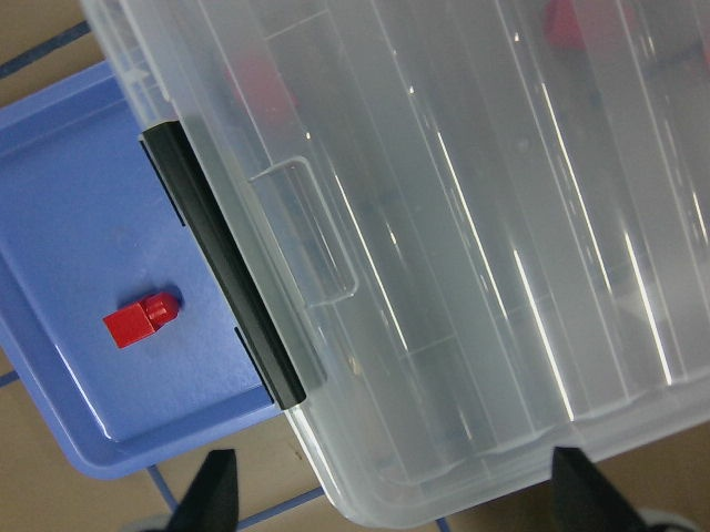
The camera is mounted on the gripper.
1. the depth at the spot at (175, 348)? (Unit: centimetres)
Approx. 48.3 cm
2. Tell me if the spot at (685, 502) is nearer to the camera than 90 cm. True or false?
True
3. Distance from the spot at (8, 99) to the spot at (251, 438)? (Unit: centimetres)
Approx. 37.6 cm
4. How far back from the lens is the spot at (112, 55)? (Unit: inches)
Approx. 10.9 in
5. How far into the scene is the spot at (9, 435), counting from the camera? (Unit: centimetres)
Approx. 49.9 cm
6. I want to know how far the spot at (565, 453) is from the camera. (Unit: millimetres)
Approx. 138 mm
